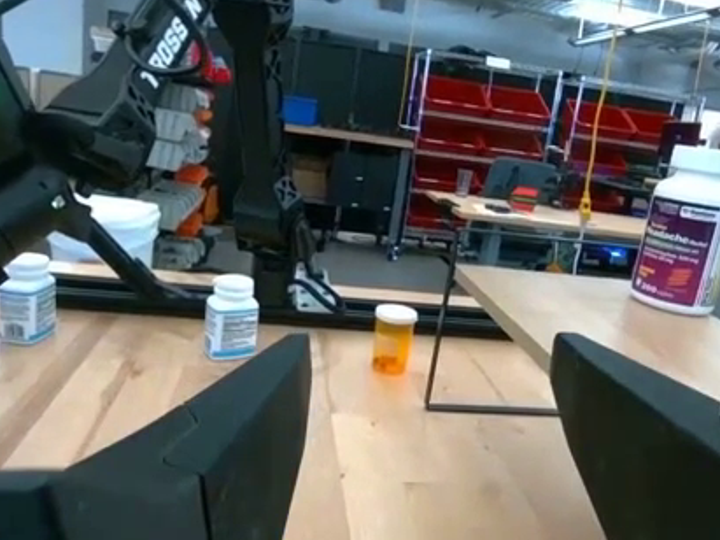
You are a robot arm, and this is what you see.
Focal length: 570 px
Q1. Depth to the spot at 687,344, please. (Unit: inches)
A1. I'd say 14.5 in.

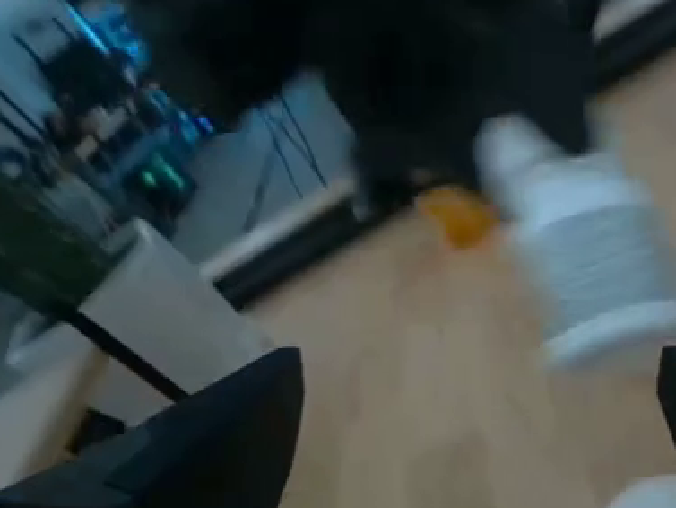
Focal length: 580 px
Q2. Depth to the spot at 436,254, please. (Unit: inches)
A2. I'd say 18.1 in.

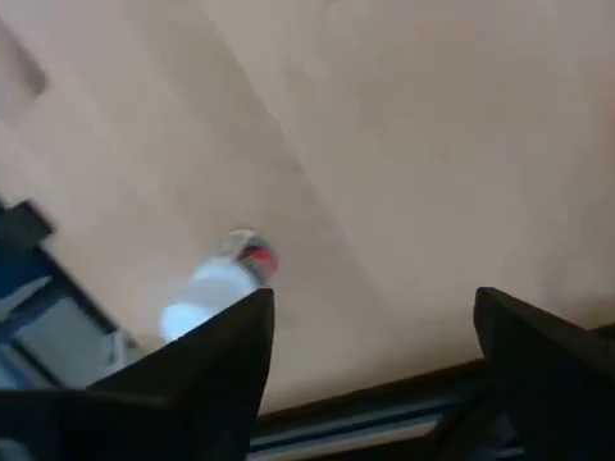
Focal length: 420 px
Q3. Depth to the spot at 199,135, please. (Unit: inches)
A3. I'd say 8.3 in.

